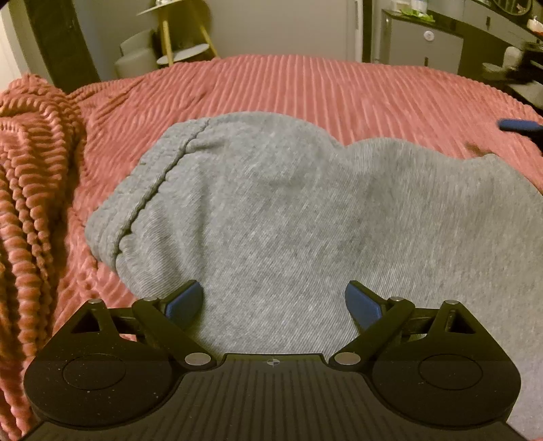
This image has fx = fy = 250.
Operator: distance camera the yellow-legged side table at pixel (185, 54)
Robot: about 131.2 centimeters
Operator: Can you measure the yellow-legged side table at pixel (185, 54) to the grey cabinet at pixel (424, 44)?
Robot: about 140.7 centimeters
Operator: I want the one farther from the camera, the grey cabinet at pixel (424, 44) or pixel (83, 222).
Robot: the grey cabinet at pixel (424, 44)
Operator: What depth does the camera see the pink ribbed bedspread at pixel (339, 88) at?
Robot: about 29.3 centimeters
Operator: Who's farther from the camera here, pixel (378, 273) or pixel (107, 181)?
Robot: pixel (107, 181)
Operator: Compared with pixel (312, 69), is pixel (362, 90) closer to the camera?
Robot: yes
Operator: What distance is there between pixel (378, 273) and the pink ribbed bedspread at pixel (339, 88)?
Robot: about 25.8 centimeters
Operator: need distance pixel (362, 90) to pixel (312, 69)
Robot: about 9.8 centimeters
